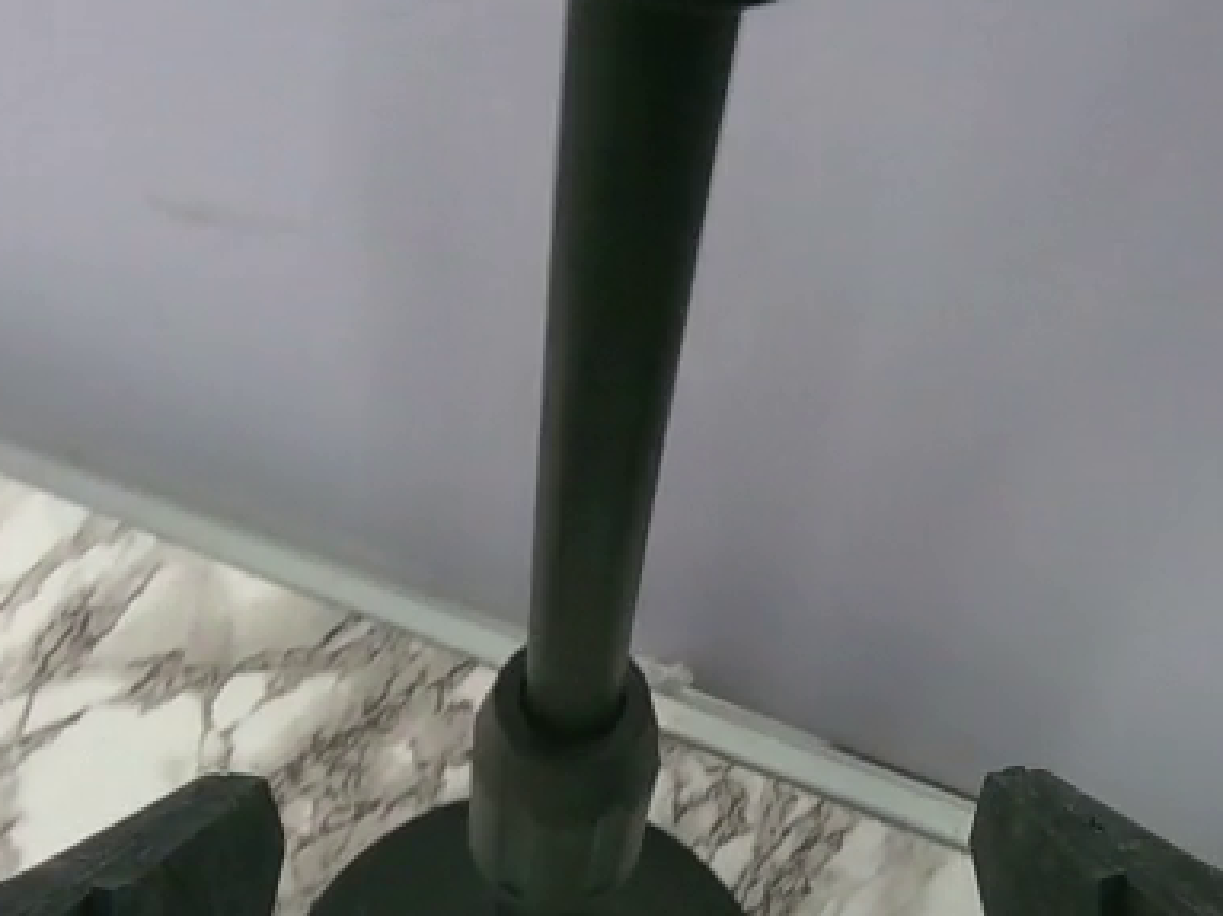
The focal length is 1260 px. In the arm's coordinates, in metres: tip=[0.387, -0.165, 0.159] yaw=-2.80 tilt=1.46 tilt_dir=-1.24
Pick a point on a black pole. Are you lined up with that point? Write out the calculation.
Black pole: at (605, 349)
Where the gripper would land if it went straight down: (619, 835)
Offset right in the image ≈ -0.006 m
Offset up in the image ≈ 0.012 m
Image right, in the arm's axes = (cos(yaw), sin(yaw)) = (cos(-2.80), sin(-2.80)) = (-0.942, -0.335)
Image up, in the arm's axes = (-sin(yaw), cos(yaw)) = (0.335, -0.942)
Move = offset right × image right + offset up × image up = -0.006 × (-0.942, -0.335) + 0.012 × (0.335, -0.942) = (0.010, -0.009) m
New position = tip + move = (0.387, -0.165) + (0.010, -0.009) = (0.397, -0.174) m
Length of the move = √(0.010² + (-0.009)²) = 0.013 m
Lined up (within 0.02 m)? 0.013 < 0.02, so yes
